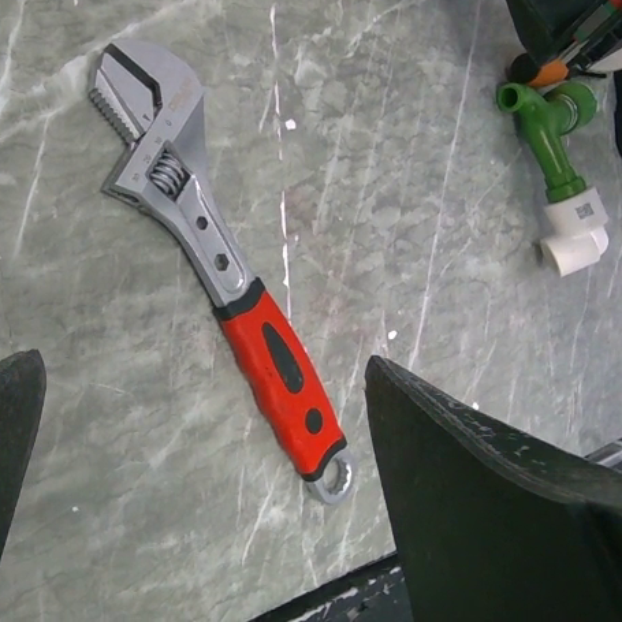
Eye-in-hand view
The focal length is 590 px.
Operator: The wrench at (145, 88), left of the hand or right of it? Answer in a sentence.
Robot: Horizontally, the wrench at (145, 88) is offset from the gripper to the left.
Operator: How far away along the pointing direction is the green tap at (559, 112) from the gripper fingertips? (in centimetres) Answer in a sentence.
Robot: The remaining forward travel before the fingers are even with the green tap at (559, 112) is 31.1cm.
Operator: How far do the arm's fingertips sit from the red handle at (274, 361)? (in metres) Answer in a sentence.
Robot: The distance separating the red handle at (274, 361) from the fingertips is 0.143m.
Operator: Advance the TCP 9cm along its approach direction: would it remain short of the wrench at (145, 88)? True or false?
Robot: true
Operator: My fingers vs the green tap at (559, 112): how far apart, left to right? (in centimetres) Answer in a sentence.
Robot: Seen from the wrist camera, the green tap at (559, 112) is offset from the fingertips by 25.6cm to the right.
